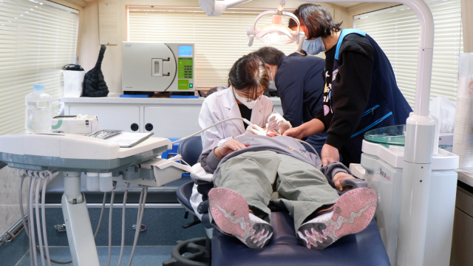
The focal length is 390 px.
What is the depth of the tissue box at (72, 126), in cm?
170.6
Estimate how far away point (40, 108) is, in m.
1.901
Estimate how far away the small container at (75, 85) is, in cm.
335.9
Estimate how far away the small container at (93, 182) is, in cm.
129.8
